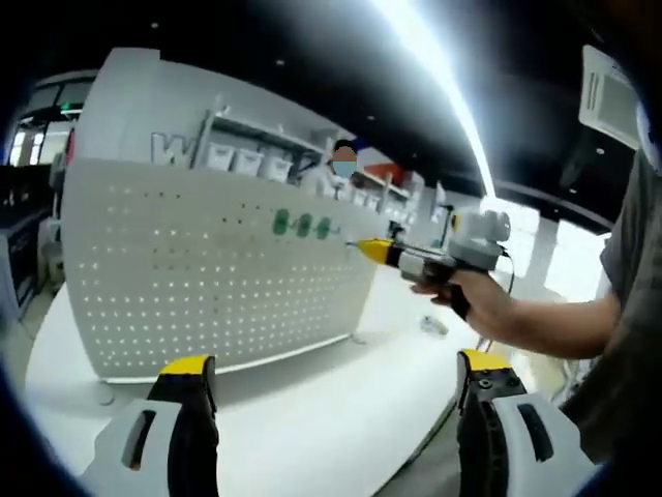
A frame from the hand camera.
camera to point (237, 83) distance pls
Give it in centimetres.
201.2 centimetres
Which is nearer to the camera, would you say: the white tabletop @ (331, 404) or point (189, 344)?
point (189, 344)
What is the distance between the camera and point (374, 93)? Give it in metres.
2.293 metres
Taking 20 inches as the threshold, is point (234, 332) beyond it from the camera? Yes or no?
no
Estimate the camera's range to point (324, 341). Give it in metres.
0.573 metres
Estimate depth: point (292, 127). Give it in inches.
110.3 inches
